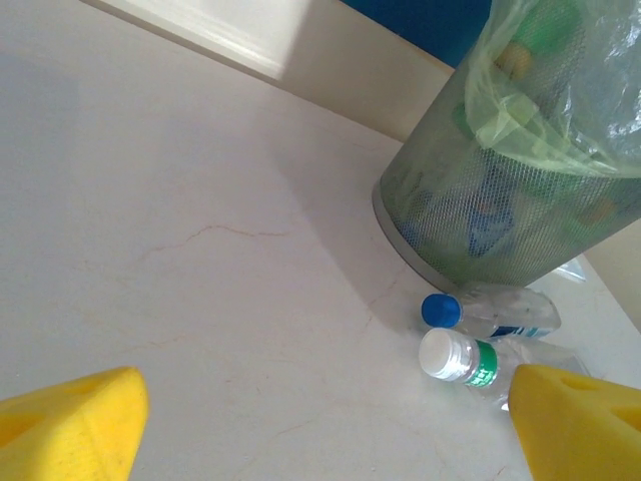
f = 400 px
> is the blue cap at (442, 310) on the gripper's right side
Return JSON.
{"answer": true}
> The bottle at (486, 311) is to the right of the end effector, true? Return JSON.
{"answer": true}
> find the forward offset of the blue cap at (442, 310) from the fingertips along the gripper's axis
Give it in millimetres. Return JSON.
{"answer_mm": 216}
> How much approach distance remains between the fingertips and the bottle at (486, 311) (millimetres)? Return JSON.
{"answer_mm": 226}
